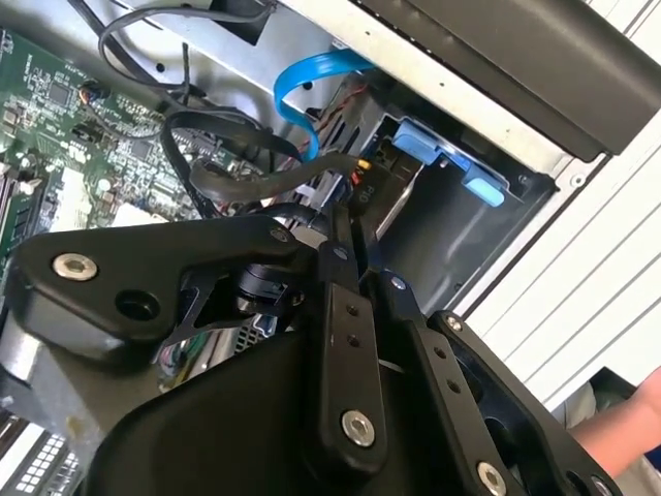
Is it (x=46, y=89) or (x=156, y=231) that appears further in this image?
(x=46, y=89)

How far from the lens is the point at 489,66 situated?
0.128 m

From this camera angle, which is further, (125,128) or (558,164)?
(125,128)

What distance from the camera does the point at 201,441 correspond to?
0.198ft

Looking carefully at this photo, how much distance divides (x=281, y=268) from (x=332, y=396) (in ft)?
0.149

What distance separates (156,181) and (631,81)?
0.278 meters

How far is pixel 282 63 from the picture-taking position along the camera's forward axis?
190 millimetres

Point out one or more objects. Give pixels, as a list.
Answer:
- black wire (260,188)

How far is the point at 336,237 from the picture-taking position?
135 millimetres

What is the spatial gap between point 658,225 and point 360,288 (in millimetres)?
334

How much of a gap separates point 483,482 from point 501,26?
0.404 feet

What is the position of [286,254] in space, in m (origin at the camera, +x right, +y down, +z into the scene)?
(-0.011, 0.002, 0.109)

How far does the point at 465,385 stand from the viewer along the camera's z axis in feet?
0.287

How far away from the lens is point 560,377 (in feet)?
1.356

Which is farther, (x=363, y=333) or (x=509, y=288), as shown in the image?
(x=509, y=288)

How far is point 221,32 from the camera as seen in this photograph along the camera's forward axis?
0.184 metres

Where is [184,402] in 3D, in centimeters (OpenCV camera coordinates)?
(-2.3, 2.5, 6.5)

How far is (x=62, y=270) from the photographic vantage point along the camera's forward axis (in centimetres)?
6.9
